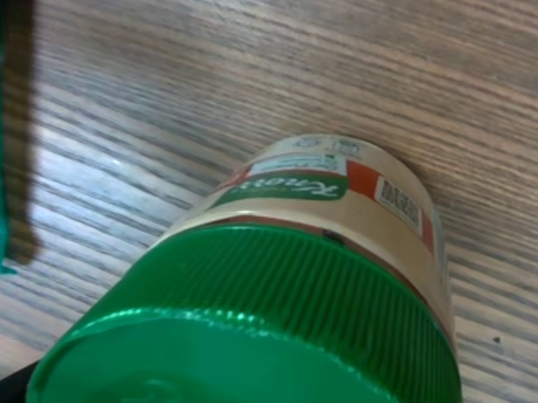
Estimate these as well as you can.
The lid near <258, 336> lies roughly 4 cm from the fingertips.
